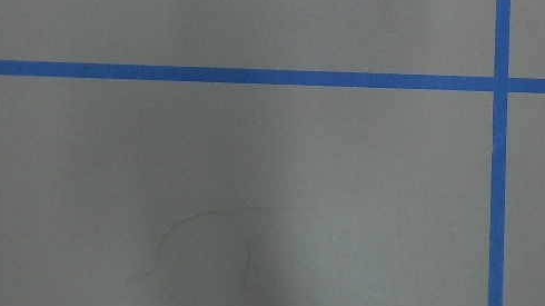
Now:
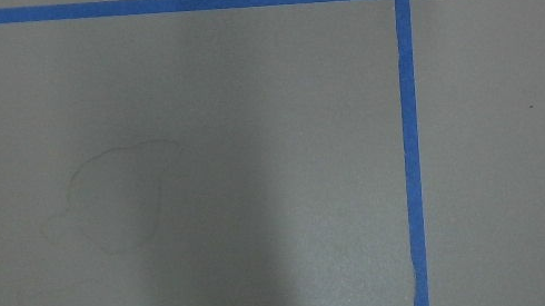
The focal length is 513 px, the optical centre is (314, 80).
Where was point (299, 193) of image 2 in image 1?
[383, 274]
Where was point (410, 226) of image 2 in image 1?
out of view
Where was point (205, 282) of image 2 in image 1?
out of view
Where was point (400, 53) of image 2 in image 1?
[494, 147]
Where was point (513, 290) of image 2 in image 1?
out of view
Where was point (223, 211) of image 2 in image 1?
[306, 285]
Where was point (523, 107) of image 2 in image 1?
out of view
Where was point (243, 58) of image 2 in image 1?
[341, 136]
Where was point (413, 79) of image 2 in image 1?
[504, 173]
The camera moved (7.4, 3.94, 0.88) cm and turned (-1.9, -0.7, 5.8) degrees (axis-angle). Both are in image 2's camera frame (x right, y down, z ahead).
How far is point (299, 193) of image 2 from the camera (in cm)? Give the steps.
Same point in image 1: (383, 274)
Lens distortion: small
Corrected for the turn = (383, 274) rotated by (1.9, 0.7, -5.8) degrees = (407, 247)
Parallax in x = 407 - 299 = 108 px
Pixels from centre = 407 - 314 = 93 px
Depth = (focal length · move right - pixels from centre · move ahead) / parallax = (513 · 7.4 - 93 · 0.88) / 108 = (3796.2 - 81.84) / 108 = 3714.36 / 108 = 34.4 cm
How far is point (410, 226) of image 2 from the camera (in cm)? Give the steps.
Same point in image 1: out of view, so can't triangulate
Depth ≈ 34.6 cm
